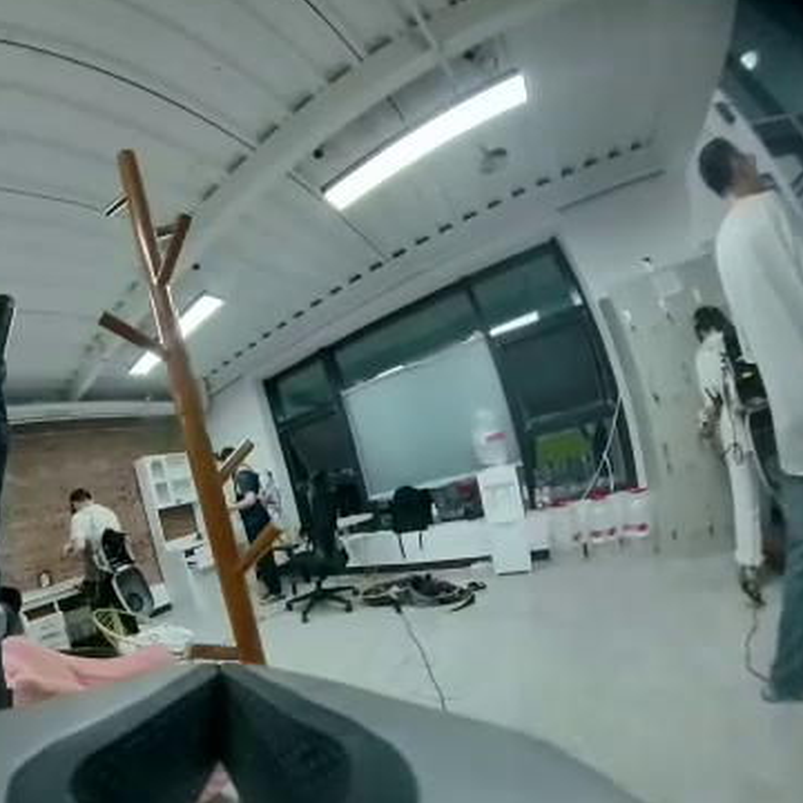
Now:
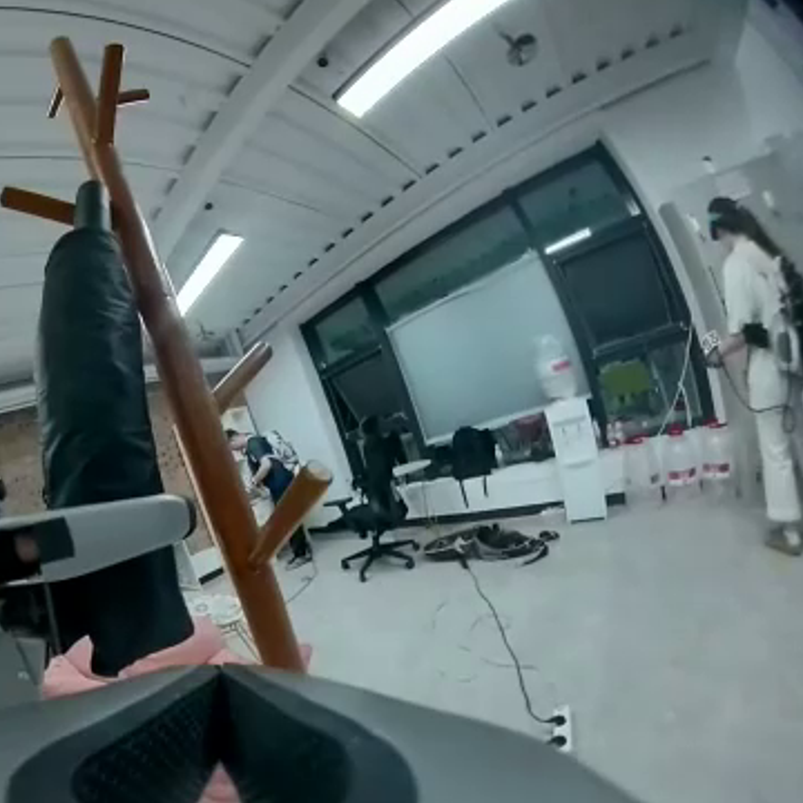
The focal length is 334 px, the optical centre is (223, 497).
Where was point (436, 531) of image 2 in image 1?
[374, 579]
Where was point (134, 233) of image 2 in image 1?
[180, 362]
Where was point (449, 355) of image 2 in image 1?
[396, 421]
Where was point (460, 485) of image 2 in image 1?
[398, 538]
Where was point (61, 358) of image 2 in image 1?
moved
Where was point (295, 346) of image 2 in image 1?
[257, 400]
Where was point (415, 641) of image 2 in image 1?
[351, 676]
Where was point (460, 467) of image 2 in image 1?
[399, 521]
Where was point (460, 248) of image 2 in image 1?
[415, 326]
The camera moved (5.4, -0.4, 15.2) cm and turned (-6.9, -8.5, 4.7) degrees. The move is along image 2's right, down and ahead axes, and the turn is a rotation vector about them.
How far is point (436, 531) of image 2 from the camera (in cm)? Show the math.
In image 1: (374, 579)
Lens distortion: too large to triangulate
Depth ≈ 257.2 cm
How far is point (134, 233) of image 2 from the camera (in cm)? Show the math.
In image 1: (180, 362)
Lens distortion: too large to triangulate
Depth ≈ 20.6 cm
